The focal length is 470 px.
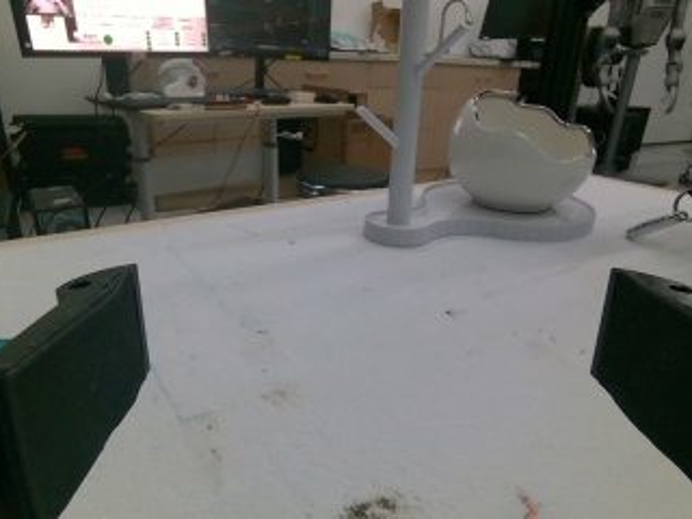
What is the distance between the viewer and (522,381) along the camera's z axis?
0.233 m

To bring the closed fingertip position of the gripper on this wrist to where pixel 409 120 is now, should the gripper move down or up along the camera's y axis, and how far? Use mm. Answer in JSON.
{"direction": "up", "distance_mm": 118}

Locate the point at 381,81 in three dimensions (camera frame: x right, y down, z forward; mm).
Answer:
(200, -1015, 2680)

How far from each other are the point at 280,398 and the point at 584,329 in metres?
0.187

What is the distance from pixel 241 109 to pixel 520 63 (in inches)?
97.83

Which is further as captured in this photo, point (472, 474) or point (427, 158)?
point (427, 158)

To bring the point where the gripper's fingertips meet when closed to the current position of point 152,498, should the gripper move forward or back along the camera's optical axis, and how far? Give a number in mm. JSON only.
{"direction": "forward", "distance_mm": 45}

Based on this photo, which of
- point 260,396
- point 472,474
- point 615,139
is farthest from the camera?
point 615,139

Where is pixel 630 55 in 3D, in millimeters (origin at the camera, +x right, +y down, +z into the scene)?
(1873, -1349, 3172)

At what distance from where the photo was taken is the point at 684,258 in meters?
0.402

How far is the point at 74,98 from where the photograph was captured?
235.7 centimetres

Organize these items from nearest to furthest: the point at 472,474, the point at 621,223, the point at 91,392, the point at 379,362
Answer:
the point at 91,392
the point at 472,474
the point at 379,362
the point at 621,223

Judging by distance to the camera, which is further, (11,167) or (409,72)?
(11,167)

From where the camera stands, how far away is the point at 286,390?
217 mm

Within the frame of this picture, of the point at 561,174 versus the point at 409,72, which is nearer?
the point at 409,72

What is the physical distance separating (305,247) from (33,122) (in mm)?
2330

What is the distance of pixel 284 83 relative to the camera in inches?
92.74

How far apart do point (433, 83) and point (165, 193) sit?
1.842 metres

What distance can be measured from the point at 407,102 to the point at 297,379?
0.242 m

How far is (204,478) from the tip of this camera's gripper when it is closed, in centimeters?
10.6

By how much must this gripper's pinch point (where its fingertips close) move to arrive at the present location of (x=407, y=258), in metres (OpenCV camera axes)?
(0.044, -0.008, 0.258)

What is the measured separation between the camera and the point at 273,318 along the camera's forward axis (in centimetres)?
27.5

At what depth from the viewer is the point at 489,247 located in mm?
404

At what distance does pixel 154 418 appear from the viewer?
195 mm

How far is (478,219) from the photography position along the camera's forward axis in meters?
0.427

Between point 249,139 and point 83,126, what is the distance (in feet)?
2.735

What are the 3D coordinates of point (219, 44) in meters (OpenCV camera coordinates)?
(-0.483, -0.820, 1.759)
